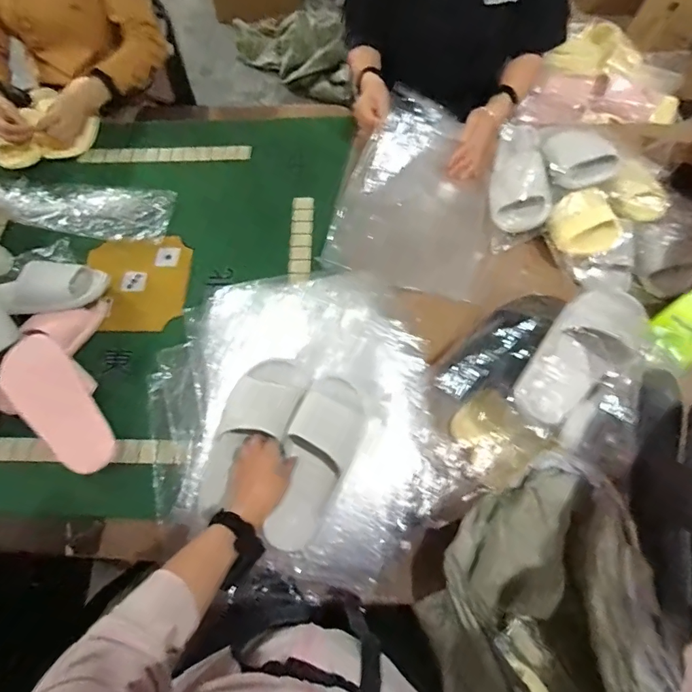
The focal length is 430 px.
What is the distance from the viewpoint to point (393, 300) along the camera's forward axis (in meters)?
0.78

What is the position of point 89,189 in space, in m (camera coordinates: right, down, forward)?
(-0.538, -0.329, 0.899)

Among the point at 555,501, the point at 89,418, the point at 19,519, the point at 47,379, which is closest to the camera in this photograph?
the point at 555,501

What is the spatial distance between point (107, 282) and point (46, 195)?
290 millimetres

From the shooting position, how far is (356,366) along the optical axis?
73.1 cm

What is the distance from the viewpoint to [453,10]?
0.89 meters

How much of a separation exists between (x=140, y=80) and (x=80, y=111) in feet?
0.49

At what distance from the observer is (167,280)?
0.86 metres

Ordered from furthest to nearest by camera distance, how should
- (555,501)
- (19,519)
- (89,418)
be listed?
(89,418), (19,519), (555,501)

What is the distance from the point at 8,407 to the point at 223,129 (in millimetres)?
718

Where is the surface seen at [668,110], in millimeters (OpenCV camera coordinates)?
(708, -517, 940)

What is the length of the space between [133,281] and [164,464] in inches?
14.67

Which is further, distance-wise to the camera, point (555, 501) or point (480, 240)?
point (480, 240)

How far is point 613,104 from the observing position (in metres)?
0.94

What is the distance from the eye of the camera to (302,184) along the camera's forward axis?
0.97m

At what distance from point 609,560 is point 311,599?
40.3cm

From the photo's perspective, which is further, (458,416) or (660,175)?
(660,175)

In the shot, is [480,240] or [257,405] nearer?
[257,405]

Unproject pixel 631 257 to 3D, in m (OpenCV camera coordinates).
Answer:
(0.502, -0.156, 0.754)

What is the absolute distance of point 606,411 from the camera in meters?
0.57

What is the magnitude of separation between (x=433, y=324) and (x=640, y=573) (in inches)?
17.48

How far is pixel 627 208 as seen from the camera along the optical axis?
30.63 inches

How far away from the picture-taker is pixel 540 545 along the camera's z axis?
21.50 inches
